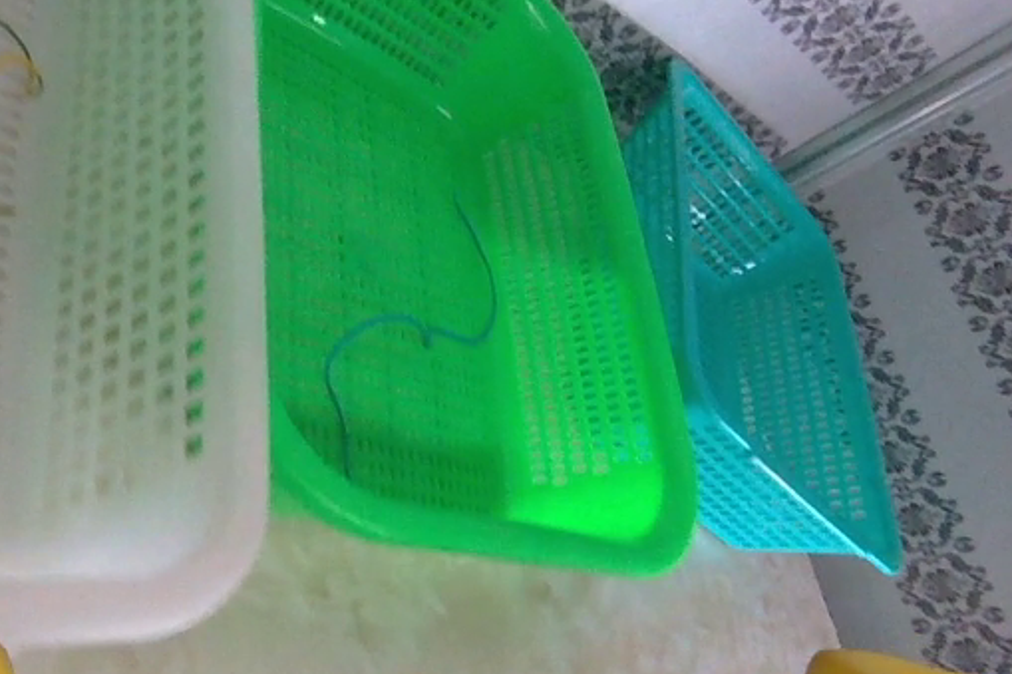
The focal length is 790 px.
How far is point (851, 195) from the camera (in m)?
0.761
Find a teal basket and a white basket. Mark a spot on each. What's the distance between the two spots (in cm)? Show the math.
Teal basket: pixel (746, 273), depth ~ 73.5 cm
White basket: pixel (22, 398), depth ~ 27.3 cm
Difference across the image ~ 47.5 cm
Depth difference = 73.5 - 27.3 = 46.2 cm
Straight-line distance = sqrt(difference across the image**2 + depth difference**2) = sqrt(47.5**2 + 46.2**2) = 66.3 cm
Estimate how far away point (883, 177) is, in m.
0.741
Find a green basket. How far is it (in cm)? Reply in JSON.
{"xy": [478, 398], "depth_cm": 45.0}
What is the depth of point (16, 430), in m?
0.269
